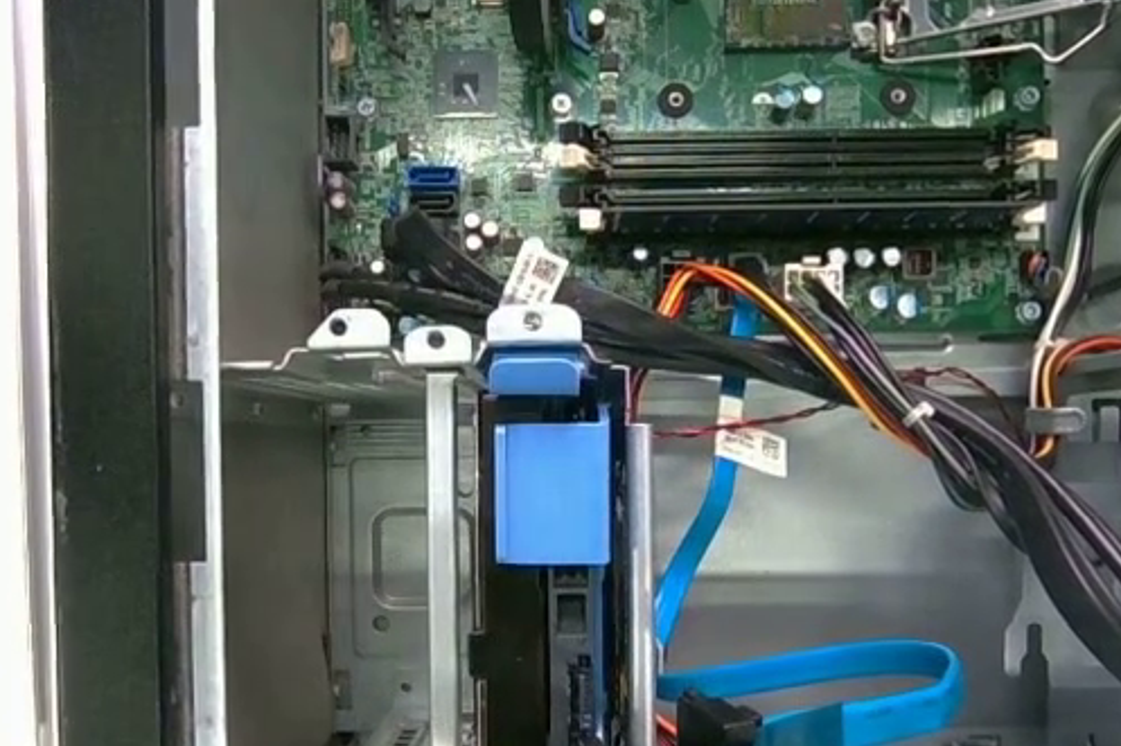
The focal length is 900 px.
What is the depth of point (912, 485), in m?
0.322
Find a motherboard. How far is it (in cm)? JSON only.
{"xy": [634, 84], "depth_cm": 30.5}
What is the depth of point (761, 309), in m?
0.262
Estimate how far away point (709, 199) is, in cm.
29.3
